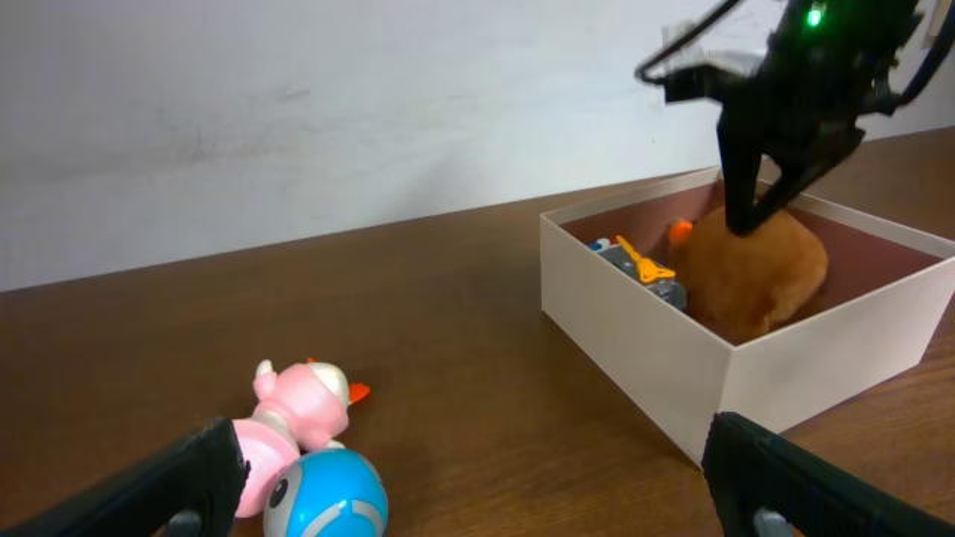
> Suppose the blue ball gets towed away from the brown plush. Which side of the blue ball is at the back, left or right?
right
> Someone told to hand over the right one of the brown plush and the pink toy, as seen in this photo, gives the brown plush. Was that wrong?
no
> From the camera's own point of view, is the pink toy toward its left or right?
left
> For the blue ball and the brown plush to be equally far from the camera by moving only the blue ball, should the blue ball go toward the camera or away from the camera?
away from the camera
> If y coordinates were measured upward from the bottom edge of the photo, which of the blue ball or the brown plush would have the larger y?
the brown plush
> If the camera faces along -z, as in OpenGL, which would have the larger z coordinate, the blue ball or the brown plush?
the blue ball
